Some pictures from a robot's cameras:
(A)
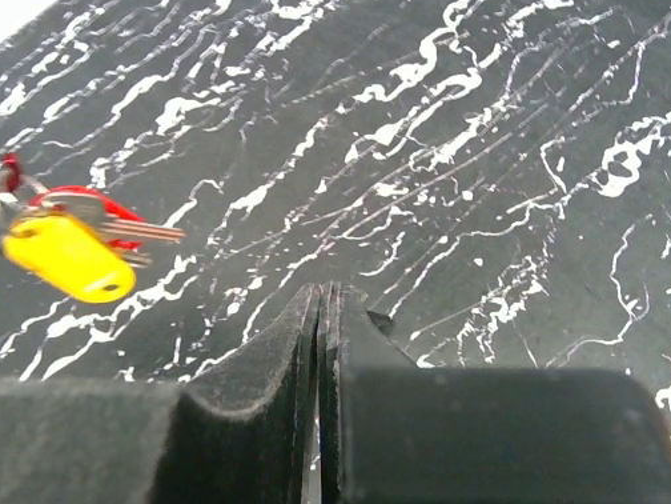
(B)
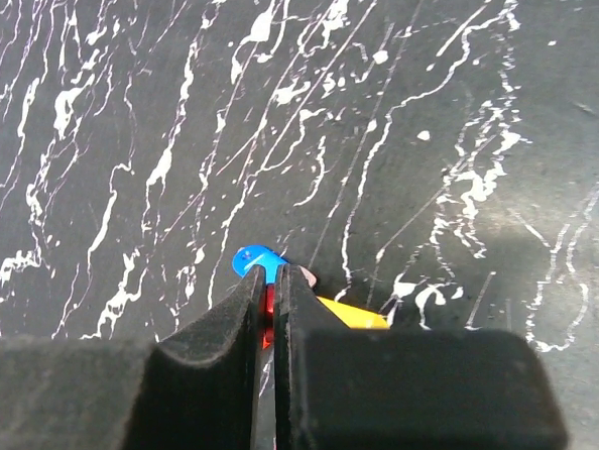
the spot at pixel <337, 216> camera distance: 20.7 cm
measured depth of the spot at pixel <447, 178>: 18.4 cm
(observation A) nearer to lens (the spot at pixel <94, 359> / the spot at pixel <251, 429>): The spot at pixel <251, 429>
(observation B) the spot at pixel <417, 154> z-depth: 19.1 cm
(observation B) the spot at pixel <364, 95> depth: 20.6 cm
